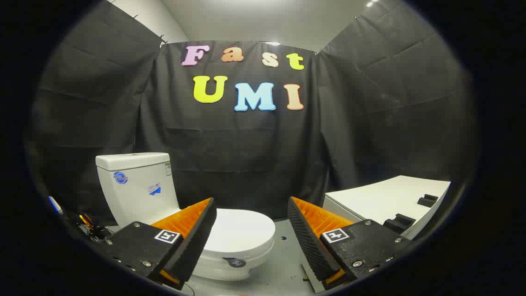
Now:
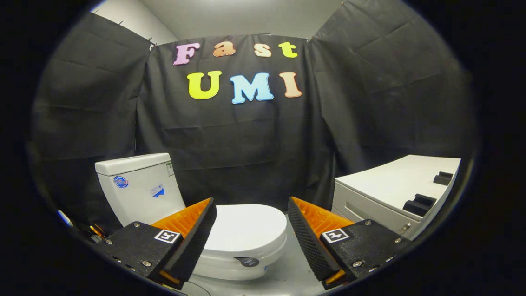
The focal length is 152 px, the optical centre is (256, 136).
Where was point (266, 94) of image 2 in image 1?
[269, 104]
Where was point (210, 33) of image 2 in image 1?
[221, 37]
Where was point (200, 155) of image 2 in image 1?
[198, 158]
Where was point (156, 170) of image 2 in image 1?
[156, 169]
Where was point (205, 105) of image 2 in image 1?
[208, 109]
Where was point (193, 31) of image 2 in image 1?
[204, 33]
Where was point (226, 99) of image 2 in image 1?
[229, 105]
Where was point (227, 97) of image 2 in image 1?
[231, 104]
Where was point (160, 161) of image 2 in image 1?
[160, 160]
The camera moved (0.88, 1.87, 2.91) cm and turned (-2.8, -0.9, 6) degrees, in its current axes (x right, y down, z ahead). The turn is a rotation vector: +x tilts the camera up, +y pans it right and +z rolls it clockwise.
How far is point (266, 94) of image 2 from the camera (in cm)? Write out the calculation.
Match in image 1: (269, 104)
Lens distortion: too large to triangulate
Depth by eye ≈ 135.9 cm
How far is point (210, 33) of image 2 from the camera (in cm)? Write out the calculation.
Match in image 1: (221, 37)
Lens distortion: too large to triangulate
Depth by eye ≈ 236.5 cm
